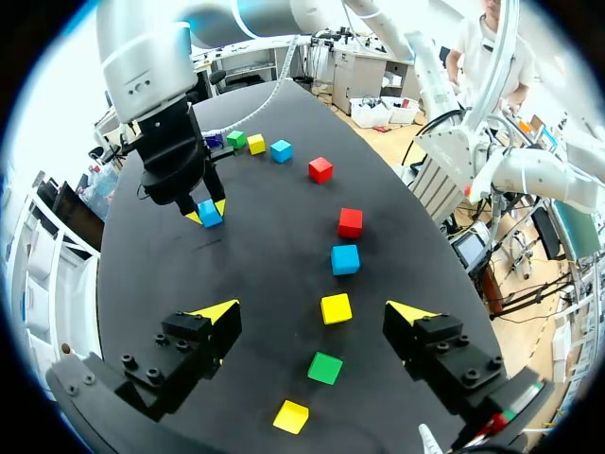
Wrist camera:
Reading the picture as a north-up map, is the green cube located at (324, 369) further south than the red cube located at (319, 167)?
Answer: yes
Suppose a laser rangefinder on the camera measures both. Which reflection returns later, the green cube located at (324, 369) or the red cube located at (319, 167)?
Answer: the red cube
